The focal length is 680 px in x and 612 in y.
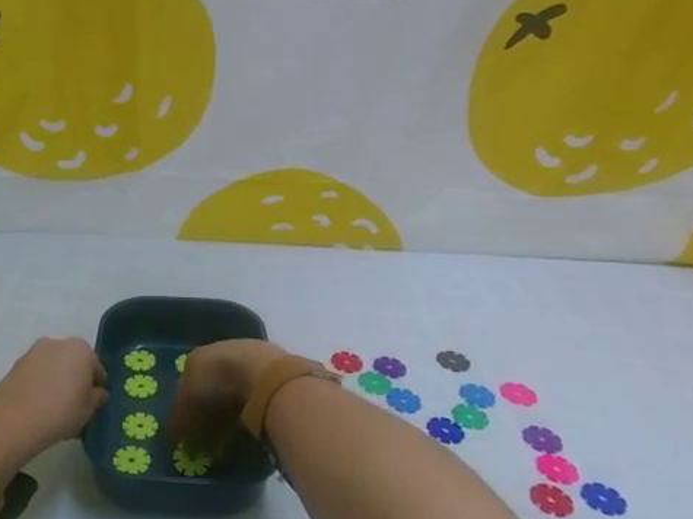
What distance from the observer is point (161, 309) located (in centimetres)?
66.6

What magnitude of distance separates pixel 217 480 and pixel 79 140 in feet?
1.601

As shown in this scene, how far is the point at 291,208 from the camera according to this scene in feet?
3.005

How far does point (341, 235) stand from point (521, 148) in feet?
0.786

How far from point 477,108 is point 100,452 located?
60.9 centimetres

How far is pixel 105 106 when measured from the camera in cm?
77.9

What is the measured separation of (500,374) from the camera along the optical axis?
807 millimetres

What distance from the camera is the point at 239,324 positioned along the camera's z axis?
695mm

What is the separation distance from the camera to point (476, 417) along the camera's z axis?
2.408 feet

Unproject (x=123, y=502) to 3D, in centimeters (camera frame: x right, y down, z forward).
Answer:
(-17.9, 22.6, 54.6)

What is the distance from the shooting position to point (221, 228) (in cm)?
90.4

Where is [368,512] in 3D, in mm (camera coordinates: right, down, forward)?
(8, 136, 354)

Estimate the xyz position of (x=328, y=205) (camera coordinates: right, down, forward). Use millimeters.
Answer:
(-25, -78, 922)

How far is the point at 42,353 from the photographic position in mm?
470

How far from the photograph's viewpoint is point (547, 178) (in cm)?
94.3
